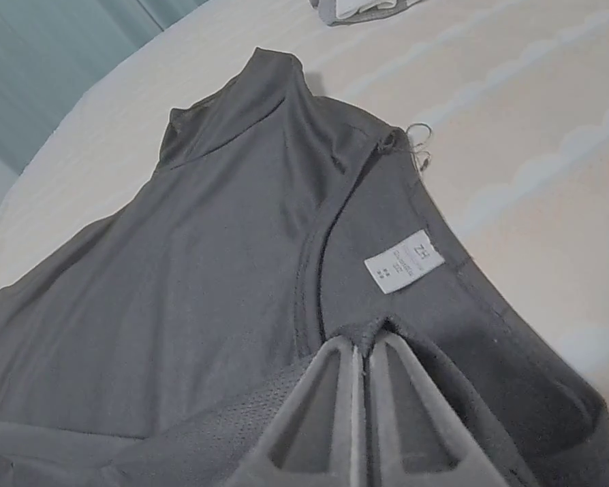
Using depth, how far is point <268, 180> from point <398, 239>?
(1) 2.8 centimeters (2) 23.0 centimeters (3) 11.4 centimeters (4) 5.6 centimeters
(3) 11.4 centimeters
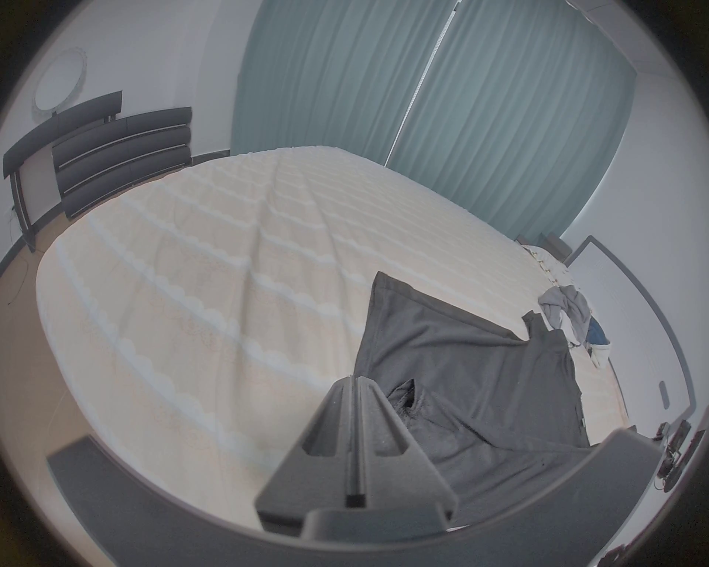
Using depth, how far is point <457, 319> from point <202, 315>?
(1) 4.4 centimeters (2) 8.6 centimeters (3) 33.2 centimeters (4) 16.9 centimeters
(3) 33.2 centimeters
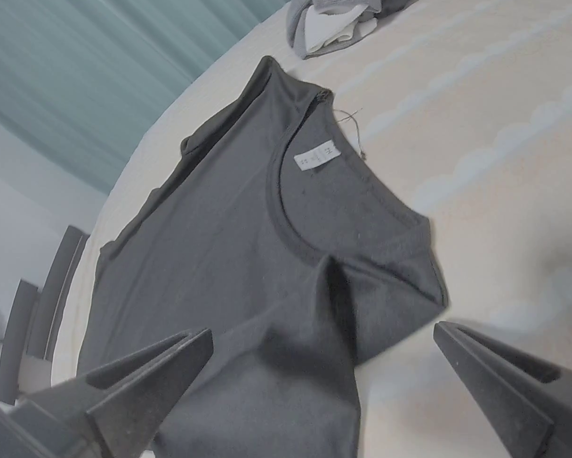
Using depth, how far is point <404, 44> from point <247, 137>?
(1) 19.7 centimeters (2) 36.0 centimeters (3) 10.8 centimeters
(1) 19.7 centimeters
